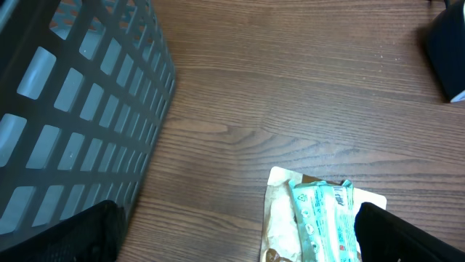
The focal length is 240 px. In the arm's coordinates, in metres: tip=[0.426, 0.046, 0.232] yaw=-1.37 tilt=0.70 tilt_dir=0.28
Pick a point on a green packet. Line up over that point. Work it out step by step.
Green packet: pixel (323, 200)
Spot straight below the gripper: (243, 197)
Gap right in the image ≈ 0.099 m
Gap up in the image ≈ -0.001 m
Image right, in the arm's axes = (cos(yaw), sin(yaw)) = (cos(-1.37), sin(-1.37)) = (0.199, -0.980)
Image up, in the arm's axes = (-sin(yaw), cos(yaw)) = (0.980, 0.199)
Move = gap right * image right + gap up * image up = 0.099 * (0.199, -0.980) + (-0.001) * (0.980, 0.199) = (0.019, -0.097) m
Target = tip + move = (0.426, 0.046) + (0.019, -0.097) = (0.445, -0.051) m
Length of the move = sqrt(0.019^2 + (-0.097)^2) = 0.099 m
Lined up to begin with (within 0.02 m)? 0.099 >= 0.02, so no
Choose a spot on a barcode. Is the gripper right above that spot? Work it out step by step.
Barcode: pixel (339, 195)
Spot straight below the gripper: (243, 197)
Gap right in the image ≈ 0.119 m
Gap up in the image ≈ 0.005 m
Image right, in the arm's axes = (cos(yaw), sin(yaw)) = (cos(-1.37), sin(-1.37)) = (0.199, -0.980)
Image up, in the arm's axes = (-sin(yaw), cos(yaw)) = (0.980, 0.199)
Move = gap right * image right + gap up * image up = 0.119 * (0.199, -0.980) + 0.005 * (0.980, 0.199) = (0.029, -0.116) m
Target = tip + move = (0.426, 0.046) + (0.029, -0.116) = (0.455, -0.070) m
Length of the move = sqrt(0.029^2 + (-0.116)^2) = 0.120 m
Lined up (within 0.02 m)? 0.120 >= 0.02, so no
